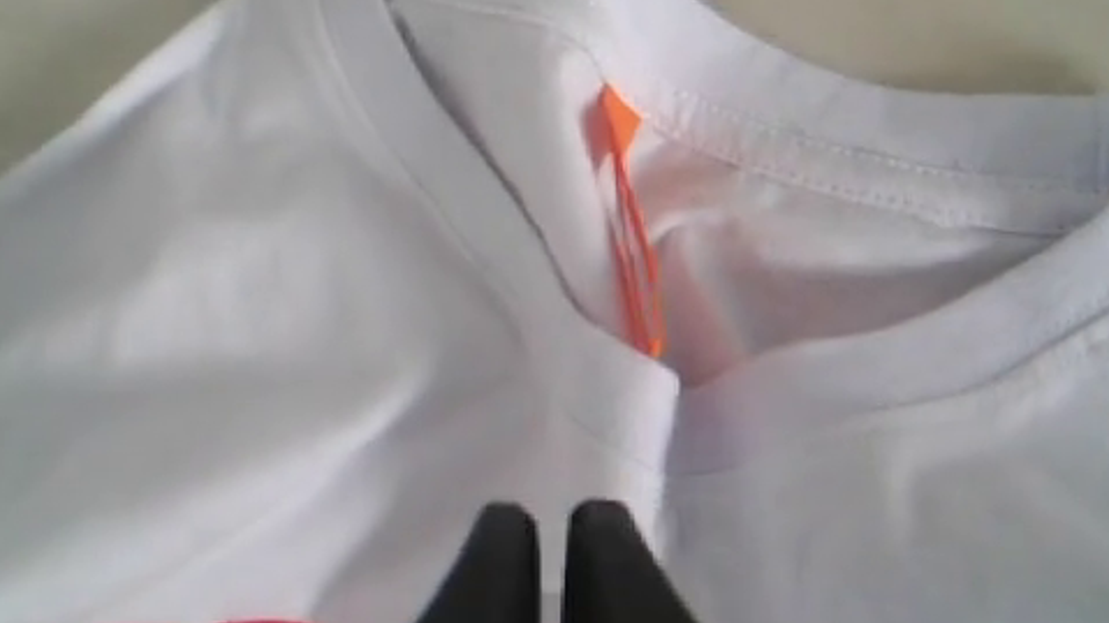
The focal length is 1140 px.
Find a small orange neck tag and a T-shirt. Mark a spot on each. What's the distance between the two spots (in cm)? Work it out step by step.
Small orange neck tag: pixel (635, 253), depth ≈ 22.4 cm
T-shirt: pixel (943, 427), depth ≈ 20.8 cm
Gap across the image ≈ 6.4 cm
Depth gap = 22.4 - 20.8 = 1.6 cm
Distance = √(gap across the image² + depth gap²) = √(6.4² + 1.6²) = 6.6 cm
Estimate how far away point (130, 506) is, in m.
0.23
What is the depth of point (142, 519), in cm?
23.3
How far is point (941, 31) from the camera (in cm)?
21.1
